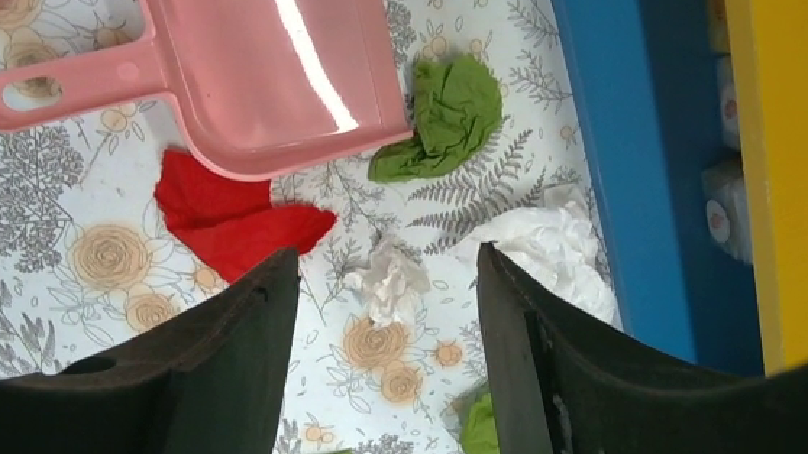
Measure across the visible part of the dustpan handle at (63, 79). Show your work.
Physical span: about 2.5 cm
Edges: (59, 60), (72, 115)
Span in the image = sqrt((72 - 59)^2 + (115 - 60)^2) = 57 px
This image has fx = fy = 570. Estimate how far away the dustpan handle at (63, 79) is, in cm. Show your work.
Distance = focal length * physical span / span in the image = 570 * 2.5 / 57 = 25.0 cm
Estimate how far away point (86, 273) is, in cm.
31.5
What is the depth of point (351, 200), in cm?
34.8
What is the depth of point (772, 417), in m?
0.039
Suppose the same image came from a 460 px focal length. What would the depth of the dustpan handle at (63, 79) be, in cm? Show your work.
Distance = focal length * physical span / span in the image = 460 * 2.5 / 57 = 20.2 cm
